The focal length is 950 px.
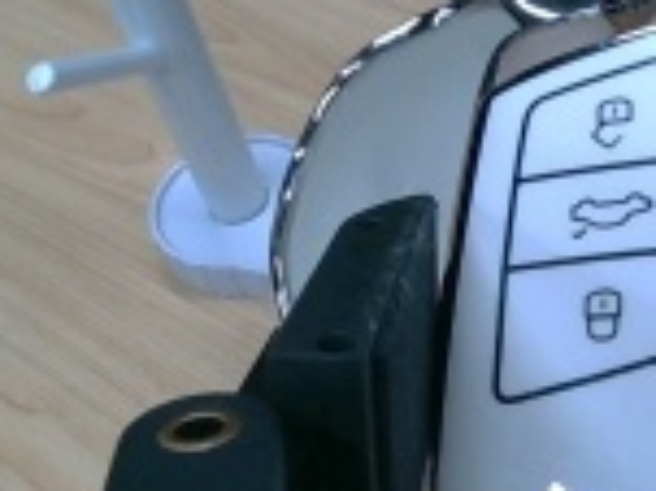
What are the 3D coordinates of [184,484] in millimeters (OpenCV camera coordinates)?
(-9, 16, 68)

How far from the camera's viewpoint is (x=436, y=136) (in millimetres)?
242

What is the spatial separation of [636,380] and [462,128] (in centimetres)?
16.4

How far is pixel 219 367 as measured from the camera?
0.305 m

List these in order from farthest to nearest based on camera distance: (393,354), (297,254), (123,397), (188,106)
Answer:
(123,397) → (188,106) → (297,254) → (393,354)

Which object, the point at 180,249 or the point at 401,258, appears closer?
the point at 401,258

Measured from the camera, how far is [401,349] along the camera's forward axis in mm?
84

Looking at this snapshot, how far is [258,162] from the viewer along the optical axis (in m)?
0.334

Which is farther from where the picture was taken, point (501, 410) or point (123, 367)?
point (123, 367)

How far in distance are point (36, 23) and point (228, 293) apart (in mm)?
184

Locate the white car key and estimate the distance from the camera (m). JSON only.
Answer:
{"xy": [627, 310], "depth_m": 0.089}

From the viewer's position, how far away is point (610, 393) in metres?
0.086

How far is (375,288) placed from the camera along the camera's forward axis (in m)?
0.086

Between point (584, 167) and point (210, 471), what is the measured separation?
0.177 ft

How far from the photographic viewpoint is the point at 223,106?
0.292 meters

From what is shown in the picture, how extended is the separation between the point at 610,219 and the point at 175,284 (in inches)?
9.79

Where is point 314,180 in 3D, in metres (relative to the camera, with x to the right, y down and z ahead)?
(-0.002, -0.015, 0.224)

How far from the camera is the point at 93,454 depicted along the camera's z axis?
0.298m
